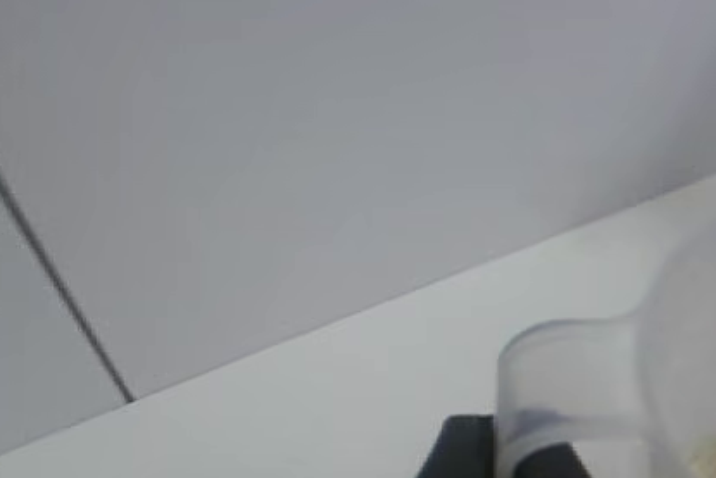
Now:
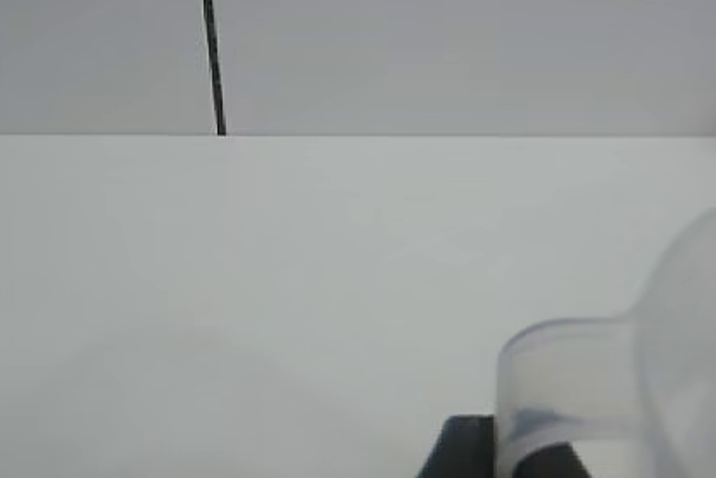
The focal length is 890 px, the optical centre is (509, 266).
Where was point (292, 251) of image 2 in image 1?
out of view
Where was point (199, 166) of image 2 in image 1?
[111, 433]
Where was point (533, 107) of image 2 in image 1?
[400, 264]
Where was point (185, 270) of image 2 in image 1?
out of view
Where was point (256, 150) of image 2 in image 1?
[160, 397]
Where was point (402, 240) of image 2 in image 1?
[310, 443]
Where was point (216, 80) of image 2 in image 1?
[100, 352]
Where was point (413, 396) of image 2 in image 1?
out of view
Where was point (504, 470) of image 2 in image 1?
on the gripper
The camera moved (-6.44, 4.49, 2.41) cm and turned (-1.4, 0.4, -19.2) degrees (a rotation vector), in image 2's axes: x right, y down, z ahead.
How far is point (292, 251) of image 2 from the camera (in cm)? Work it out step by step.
In image 1: out of view, so can't triangulate
Estimated depth ≈ 35.3 cm
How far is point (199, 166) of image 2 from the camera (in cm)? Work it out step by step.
In image 1: (111, 433)
Lens distortion: small
Corrected for the turn = (111, 433) rotated by (1.4, -0.4, 19.2) degrees = (75, 270)
Parallax in x = 75 - 199 = -124 px
Pixels from centre = 75 - 509 = -434 px
Depth = (focal length * move right - pixels from centre * move ahead) / parallax = (890 * (-6.44) - (-434) * 2.41) / (-124) = (-5731.6 - (-1045.94)) / (-124) = -4685.66 / (-124) = 37.8 cm
